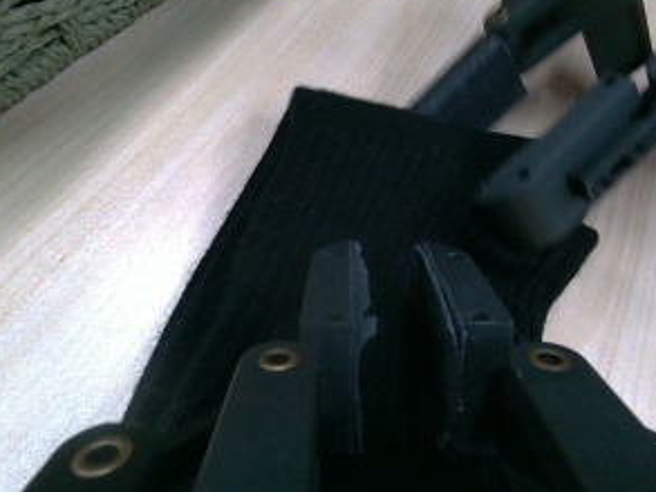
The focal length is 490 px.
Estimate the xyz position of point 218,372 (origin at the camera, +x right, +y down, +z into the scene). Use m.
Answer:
(-0.020, 0.023, 0.087)

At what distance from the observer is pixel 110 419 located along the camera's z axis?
0.094 m

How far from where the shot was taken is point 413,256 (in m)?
0.114

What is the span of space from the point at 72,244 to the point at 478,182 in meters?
0.101

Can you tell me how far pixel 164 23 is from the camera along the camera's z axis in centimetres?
15.3

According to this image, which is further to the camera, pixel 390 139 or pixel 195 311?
pixel 390 139

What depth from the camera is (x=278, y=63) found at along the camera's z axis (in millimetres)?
157

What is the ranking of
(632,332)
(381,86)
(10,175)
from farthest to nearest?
(381,86) → (632,332) → (10,175)

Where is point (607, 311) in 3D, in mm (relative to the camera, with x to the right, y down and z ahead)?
(83, 20, 142)

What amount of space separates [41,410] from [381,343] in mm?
66

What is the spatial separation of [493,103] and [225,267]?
0.315 feet

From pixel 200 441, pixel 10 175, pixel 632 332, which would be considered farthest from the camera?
pixel 632 332

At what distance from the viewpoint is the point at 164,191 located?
0.123m

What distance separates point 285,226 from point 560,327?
0.080 m

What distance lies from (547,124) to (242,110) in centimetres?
11.4

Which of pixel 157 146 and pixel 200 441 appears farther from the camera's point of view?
pixel 157 146

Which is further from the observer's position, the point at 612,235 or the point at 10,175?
the point at 612,235

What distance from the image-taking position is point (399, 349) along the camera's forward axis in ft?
0.317

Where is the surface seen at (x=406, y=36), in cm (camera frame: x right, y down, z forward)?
(3.0, -7.9, 18.4)

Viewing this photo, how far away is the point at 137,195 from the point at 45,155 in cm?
2.4

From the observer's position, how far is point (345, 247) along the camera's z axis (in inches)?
3.78

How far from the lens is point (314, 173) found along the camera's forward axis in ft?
0.397

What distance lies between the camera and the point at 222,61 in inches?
5.95
